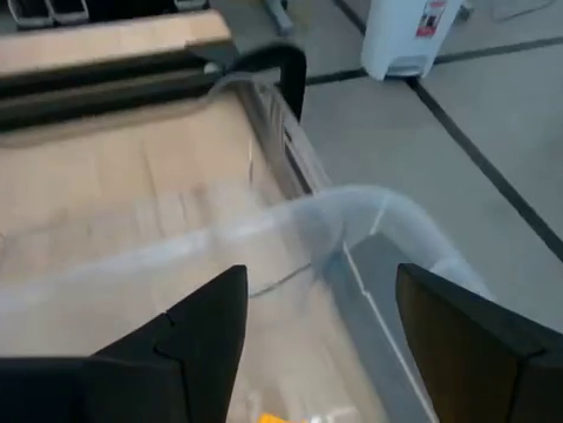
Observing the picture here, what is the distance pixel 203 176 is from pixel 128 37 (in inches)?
10.12

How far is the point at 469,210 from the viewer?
1423mm

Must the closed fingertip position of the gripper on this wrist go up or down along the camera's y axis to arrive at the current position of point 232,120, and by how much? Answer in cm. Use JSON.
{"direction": "up", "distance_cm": 11.8}

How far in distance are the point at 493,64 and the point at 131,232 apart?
2.306 m

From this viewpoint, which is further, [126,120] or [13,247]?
[126,120]

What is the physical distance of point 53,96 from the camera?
40.2 cm

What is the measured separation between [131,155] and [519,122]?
1.911 m

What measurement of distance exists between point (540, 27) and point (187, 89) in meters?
2.755

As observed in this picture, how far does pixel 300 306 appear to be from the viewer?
29.3cm

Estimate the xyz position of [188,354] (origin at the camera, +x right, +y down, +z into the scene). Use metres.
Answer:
(-0.015, 0.023, 0.060)

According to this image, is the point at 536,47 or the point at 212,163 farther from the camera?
the point at 536,47

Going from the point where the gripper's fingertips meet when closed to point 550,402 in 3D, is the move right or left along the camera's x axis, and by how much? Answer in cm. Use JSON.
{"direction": "right", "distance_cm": 2.6}

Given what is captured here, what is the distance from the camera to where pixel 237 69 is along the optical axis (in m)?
0.426

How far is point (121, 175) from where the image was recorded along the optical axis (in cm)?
36.0

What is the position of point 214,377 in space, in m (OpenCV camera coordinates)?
(-0.013, 0.032, 0.073)

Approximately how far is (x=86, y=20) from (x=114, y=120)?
176.6 centimetres

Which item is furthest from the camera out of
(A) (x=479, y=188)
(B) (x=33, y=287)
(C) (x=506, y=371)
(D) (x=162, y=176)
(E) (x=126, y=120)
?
(A) (x=479, y=188)

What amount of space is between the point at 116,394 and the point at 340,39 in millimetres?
2317

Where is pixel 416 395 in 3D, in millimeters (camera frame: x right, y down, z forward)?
(91, 124, 252)

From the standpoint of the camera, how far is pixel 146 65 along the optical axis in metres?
0.434

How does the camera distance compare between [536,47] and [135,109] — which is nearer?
[135,109]

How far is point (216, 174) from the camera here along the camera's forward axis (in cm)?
36.8

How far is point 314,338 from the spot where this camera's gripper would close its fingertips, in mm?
186

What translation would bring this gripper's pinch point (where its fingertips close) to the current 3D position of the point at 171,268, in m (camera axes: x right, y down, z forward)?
(-0.057, 0.004, 0.048)

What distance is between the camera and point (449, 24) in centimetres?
170.6

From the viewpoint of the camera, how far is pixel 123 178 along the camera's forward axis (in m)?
0.359

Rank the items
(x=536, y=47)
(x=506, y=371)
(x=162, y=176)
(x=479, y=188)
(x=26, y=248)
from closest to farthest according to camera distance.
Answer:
(x=506, y=371)
(x=26, y=248)
(x=162, y=176)
(x=479, y=188)
(x=536, y=47)
